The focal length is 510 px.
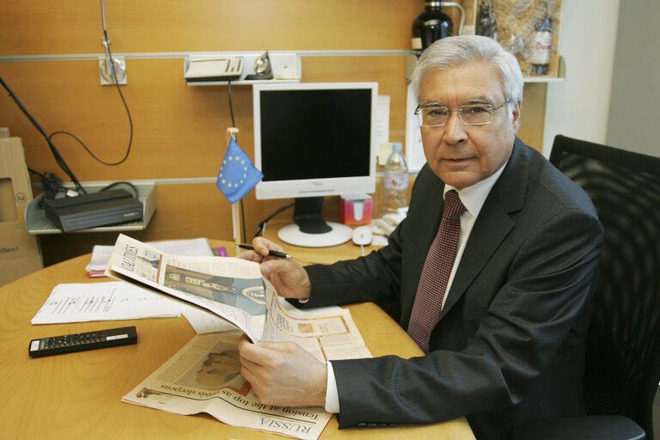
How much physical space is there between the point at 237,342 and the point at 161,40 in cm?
144

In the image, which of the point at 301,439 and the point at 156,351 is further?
the point at 156,351

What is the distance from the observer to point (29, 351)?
1.04 metres

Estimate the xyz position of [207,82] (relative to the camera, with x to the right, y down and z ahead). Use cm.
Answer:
(-47, -53, 197)

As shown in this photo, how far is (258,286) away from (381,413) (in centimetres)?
38

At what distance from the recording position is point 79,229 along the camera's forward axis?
6.11 feet

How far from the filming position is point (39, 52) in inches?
79.3

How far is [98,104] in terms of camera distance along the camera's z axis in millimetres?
2084

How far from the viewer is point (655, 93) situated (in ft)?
7.20

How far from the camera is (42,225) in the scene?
1.88 m

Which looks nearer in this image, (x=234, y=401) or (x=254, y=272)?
(x=234, y=401)

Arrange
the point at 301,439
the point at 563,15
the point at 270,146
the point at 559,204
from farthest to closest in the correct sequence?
the point at 563,15 > the point at 270,146 > the point at 559,204 > the point at 301,439

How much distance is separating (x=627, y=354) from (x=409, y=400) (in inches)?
20.7

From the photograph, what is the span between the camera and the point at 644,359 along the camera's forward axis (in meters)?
1.01

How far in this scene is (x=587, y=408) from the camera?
1.15 meters

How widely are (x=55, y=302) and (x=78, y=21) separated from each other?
4.07 feet

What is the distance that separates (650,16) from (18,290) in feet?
8.44

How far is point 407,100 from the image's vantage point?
2.24 m

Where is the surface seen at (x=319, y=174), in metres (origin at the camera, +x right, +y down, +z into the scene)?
(-0.04, -0.17, 1.92)

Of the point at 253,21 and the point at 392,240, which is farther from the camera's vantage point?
the point at 253,21

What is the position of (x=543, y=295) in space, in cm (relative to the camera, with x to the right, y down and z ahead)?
(39, 14, 93)

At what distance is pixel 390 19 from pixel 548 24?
65 cm

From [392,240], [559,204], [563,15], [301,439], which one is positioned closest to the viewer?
[301,439]
